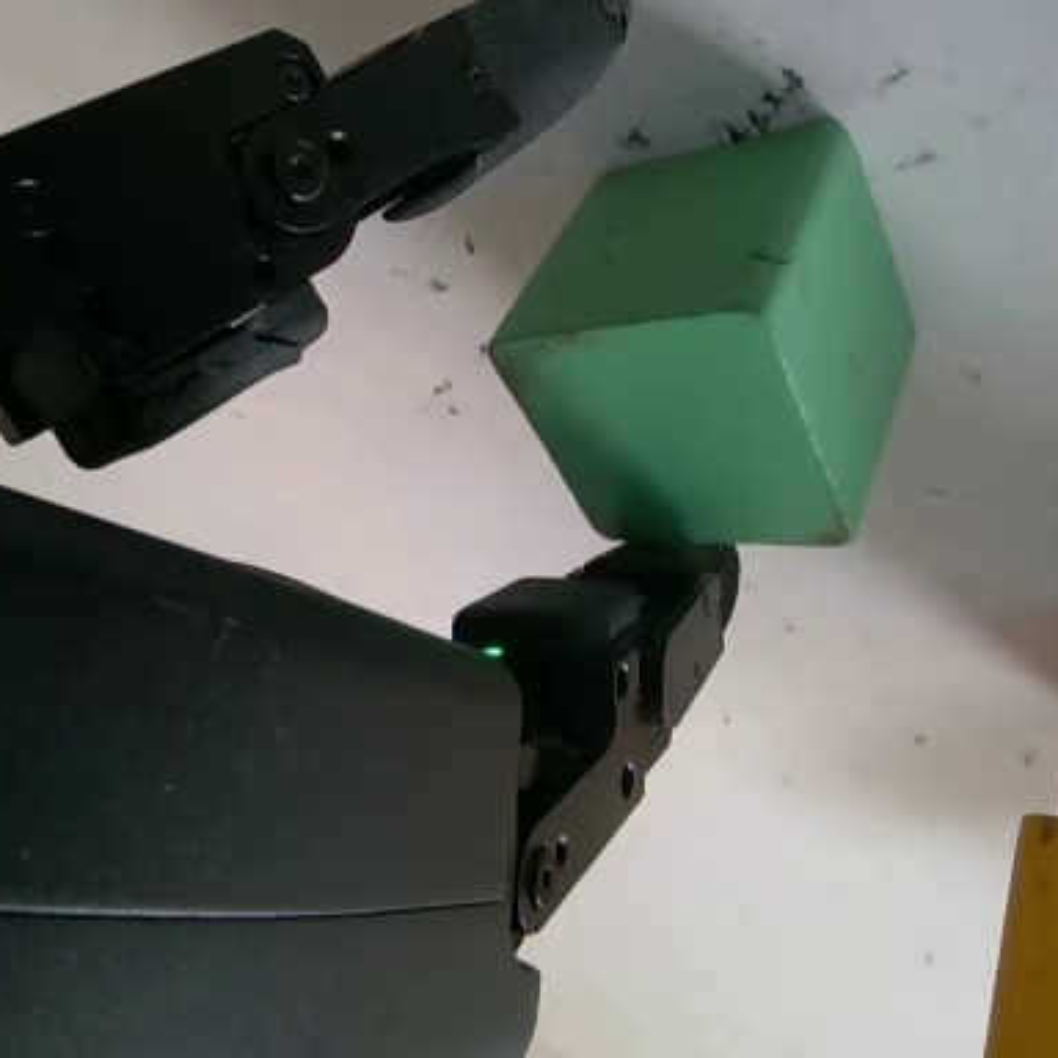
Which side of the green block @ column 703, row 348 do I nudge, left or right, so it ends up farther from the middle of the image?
left
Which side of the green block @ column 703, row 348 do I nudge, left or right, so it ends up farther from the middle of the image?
left
